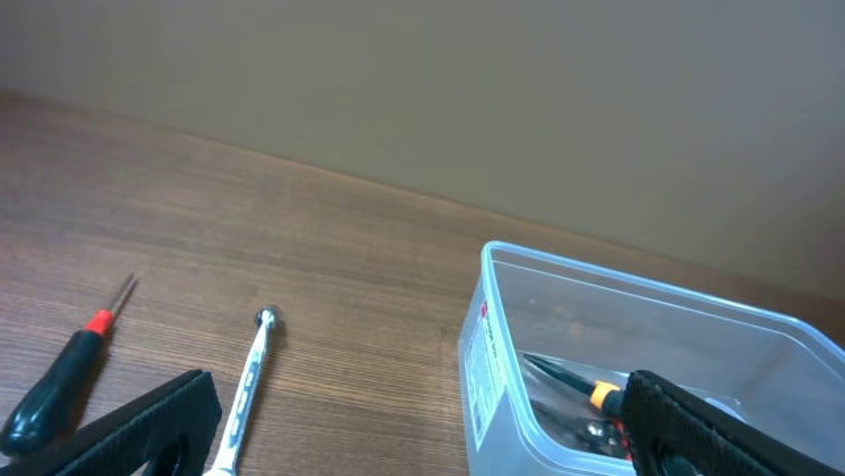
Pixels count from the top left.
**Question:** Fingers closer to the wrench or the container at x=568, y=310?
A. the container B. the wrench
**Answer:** B.

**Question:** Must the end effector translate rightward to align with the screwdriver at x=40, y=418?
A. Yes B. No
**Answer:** B.

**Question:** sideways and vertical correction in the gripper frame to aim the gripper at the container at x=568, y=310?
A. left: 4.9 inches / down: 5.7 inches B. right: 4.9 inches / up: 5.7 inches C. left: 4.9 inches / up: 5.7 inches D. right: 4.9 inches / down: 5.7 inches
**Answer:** D.

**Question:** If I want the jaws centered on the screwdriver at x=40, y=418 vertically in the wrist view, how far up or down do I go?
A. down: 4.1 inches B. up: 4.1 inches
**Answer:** A.

